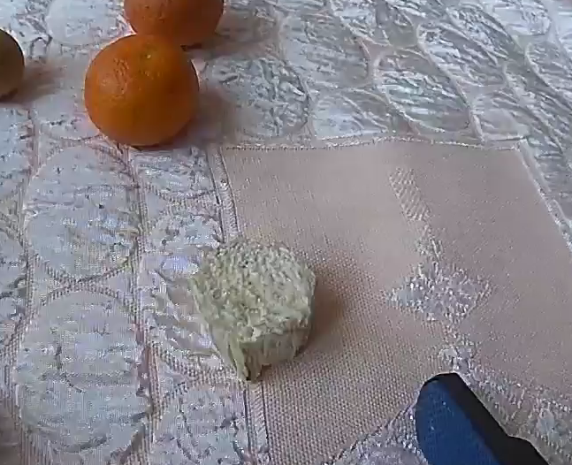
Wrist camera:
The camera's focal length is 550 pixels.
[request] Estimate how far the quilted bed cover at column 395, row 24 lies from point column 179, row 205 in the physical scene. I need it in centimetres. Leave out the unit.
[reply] 12.5
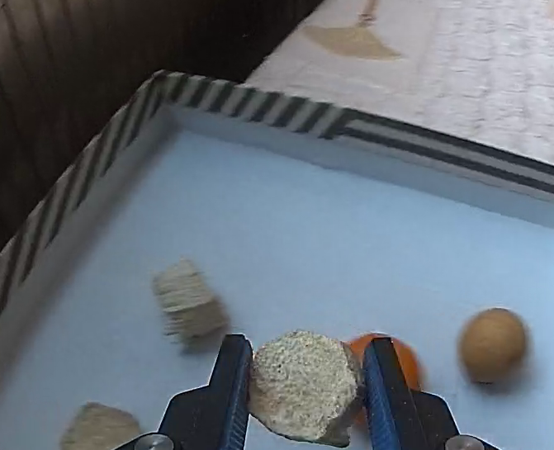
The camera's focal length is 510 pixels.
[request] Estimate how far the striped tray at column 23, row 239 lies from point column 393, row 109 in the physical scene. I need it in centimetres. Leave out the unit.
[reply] 20.5
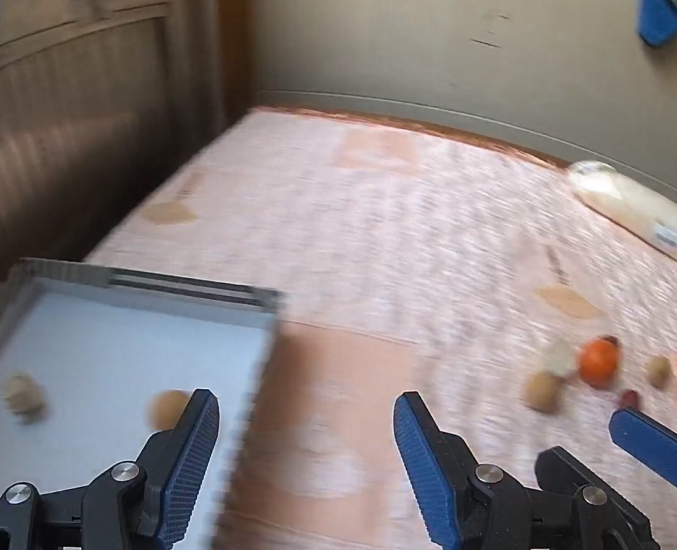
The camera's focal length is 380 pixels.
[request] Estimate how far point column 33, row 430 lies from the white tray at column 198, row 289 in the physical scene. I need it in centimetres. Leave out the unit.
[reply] 14.6
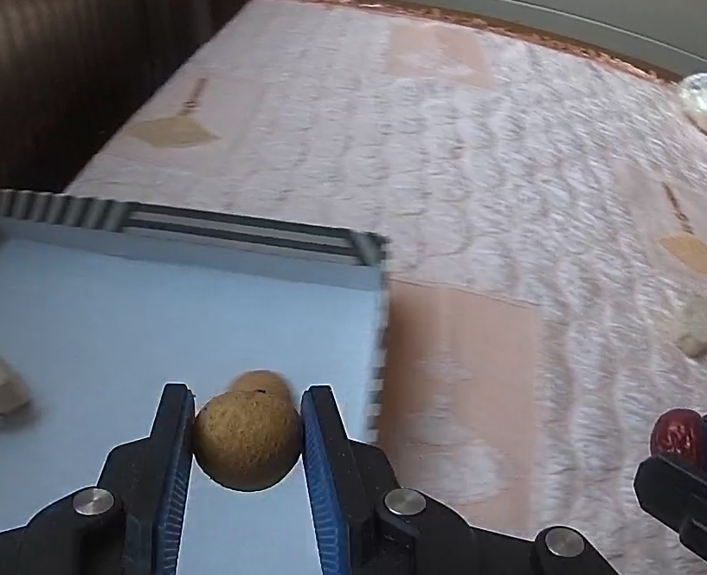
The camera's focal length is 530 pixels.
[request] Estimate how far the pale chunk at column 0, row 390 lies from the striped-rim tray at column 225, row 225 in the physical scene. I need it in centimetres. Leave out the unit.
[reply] 12.6
